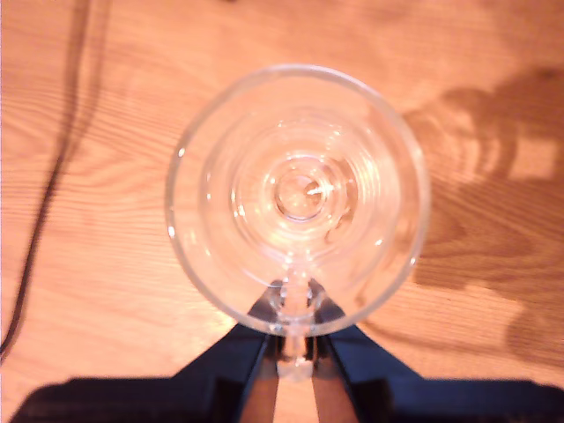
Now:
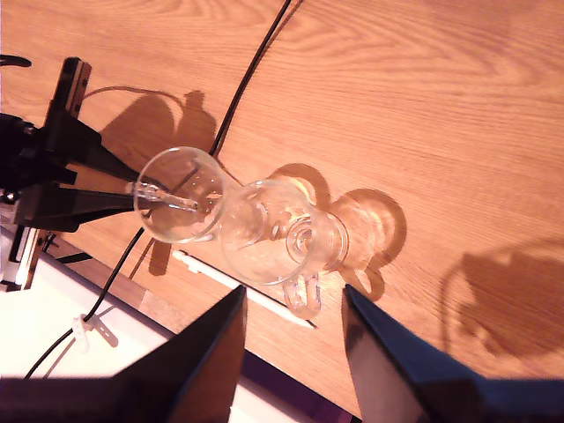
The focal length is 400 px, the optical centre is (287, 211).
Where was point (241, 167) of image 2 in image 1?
[51, 338]
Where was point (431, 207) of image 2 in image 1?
hidden
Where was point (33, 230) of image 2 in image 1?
out of view
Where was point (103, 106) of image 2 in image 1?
out of view
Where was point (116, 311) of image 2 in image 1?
out of view
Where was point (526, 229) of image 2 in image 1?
hidden
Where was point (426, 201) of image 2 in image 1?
hidden
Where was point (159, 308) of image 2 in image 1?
out of view
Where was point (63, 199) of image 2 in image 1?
out of view
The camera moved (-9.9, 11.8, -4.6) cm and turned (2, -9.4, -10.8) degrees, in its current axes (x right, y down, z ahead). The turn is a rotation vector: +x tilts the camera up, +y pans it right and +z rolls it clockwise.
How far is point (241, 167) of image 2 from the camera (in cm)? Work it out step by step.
In image 1: (51, 338)
Lens distortion: small
Without the rotation = (51, 338) rotated by (-2, 9.4, 10.8) degrees = (112, 305)
Parallax in y = 305 - 167 = 138 px
Pixels from centre = 305 - 211 = 94 px
Depth = (focal length · move down - pixels from centre · move ahead) / parallax = (400 · 11.8 - 94 · (-4.6)) / 138 = (4720 - (-432.4)) / 138 = 5152.4 / 138 = 37.3 cm
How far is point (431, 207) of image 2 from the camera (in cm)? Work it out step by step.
In image 1: hidden, so can't triangulate
Depth ≈ 31.2 cm
